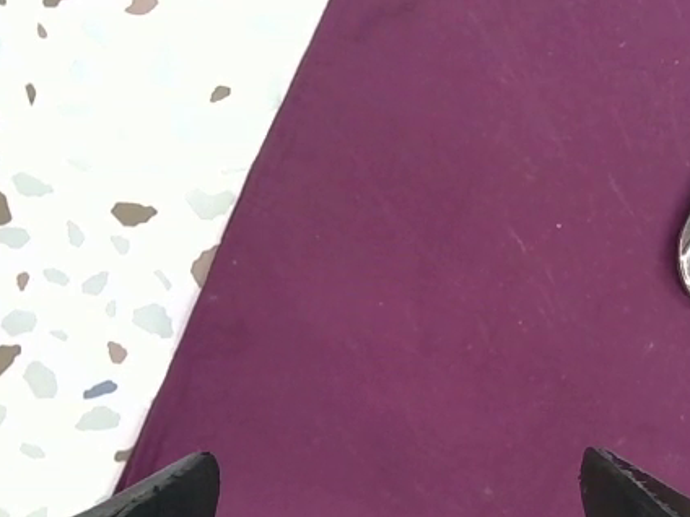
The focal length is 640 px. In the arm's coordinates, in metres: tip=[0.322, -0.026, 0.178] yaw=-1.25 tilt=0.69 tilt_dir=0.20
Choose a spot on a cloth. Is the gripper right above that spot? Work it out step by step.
Cloth: at (445, 306)
Spot straight below the gripper: (379, 351)
Gap right in the image ≈ 0.032 m
Gap up in the image ≈ 0.022 m
Image right, in the arm's axes = (cos(yaw), sin(yaw)) = (cos(-1.25), sin(-1.25)) = (0.315, -0.949)
Image up, in the arm's axes = (-sin(yaw), cos(yaw)) = (0.949, 0.315)
Move = gap right × image right + gap up × image up = 0.032 × (0.315, -0.949) + 0.022 × (0.949, 0.315) = (0.031, -0.023) m
Goal = tip + move = (0.322, -0.026) + (0.031, -0.023) = (0.353, -0.049) m
Distance to move = √(0.031² + (-0.023)²) = 0.039 m
Lined up (within 0.02 m)? 0.039 ≥ 0.02, so no
